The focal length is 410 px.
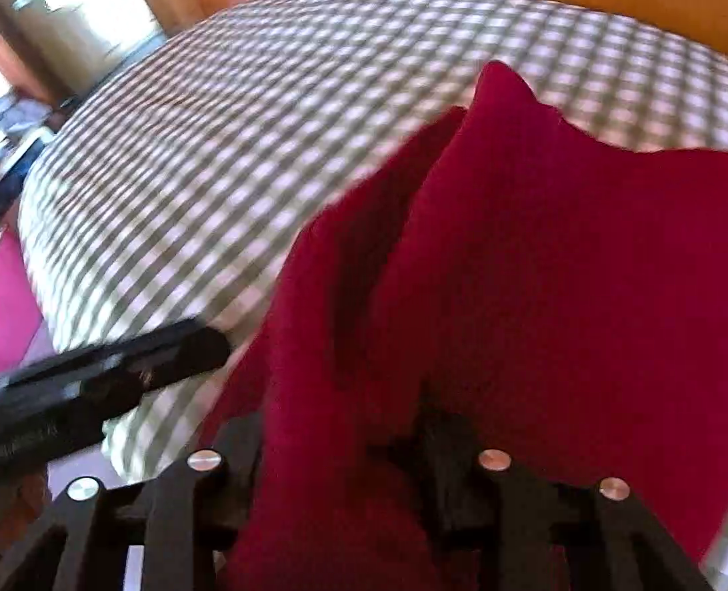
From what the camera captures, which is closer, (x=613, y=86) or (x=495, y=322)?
(x=495, y=322)

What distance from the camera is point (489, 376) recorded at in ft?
0.430

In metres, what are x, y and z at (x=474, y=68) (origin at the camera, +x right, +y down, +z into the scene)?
(0.089, -0.178, 0.278)

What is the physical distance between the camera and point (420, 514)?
7.7 cm

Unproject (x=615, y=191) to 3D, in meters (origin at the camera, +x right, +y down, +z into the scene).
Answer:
(0.123, -0.049, 0.167)

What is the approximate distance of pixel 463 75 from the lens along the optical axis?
0.275m

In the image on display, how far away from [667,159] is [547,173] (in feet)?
0.298

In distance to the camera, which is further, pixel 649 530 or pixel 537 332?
pixel 537 332

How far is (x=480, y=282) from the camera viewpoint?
14.1cm

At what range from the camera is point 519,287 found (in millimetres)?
144

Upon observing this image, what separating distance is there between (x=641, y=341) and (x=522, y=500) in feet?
0.346

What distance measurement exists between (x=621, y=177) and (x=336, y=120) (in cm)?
19.9

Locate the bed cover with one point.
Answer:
(279, 118)

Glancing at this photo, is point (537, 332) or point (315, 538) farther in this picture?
point (537, 332)

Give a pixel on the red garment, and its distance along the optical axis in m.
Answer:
[565,291], 0.145 m

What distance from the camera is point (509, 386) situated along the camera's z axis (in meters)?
0.129

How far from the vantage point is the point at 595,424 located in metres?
0.119

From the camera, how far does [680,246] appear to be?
0.148m

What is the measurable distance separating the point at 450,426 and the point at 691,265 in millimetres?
146
